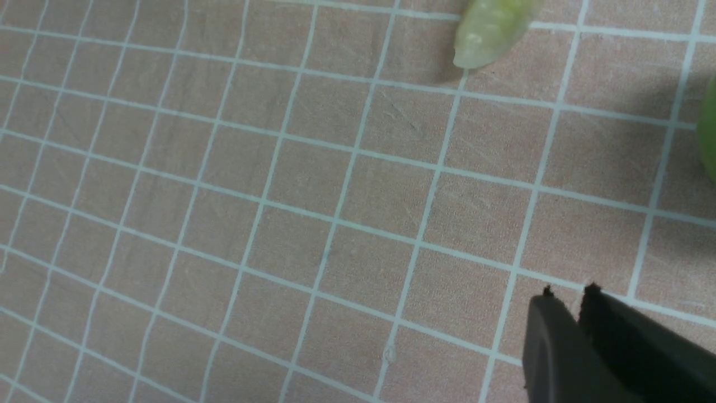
Q: How much is the distance from pixel (401,106) to pixel (311,221), in m? Tell me briefly.
A: approx 0.084 m
Q: Work out how far pixel (136,354) is from the camera's viewpoint. Measure in m. Tell me briefly.
A: It's roughly 0.329 m from the lens.
Q: Can you measure pixel (325,58) to pixel (239,18), in m? Tell me briefly.
A: Estimated: 0.077 m.
Q: What depth would a depth sensor at the camera report for pixel (461,52), in m? Tell me briefly.
A: It's about 0.266 m away.
Q: Now find how far pixel (136,354) is from pixel (422,206). Measure in m. Tell me briefly.
A: approx 0.211 m
Q: How far back from pixel (311,221) is pixel (239,18) along the optical axis, in m? Tell me briefly.
A: Roughly 0.047 m farther from the camera.
Q: Where along the depth axis is pixel (325,58), counting from the camera, in m? Tell me briefly.
A: Somewhere near 0.311 m.
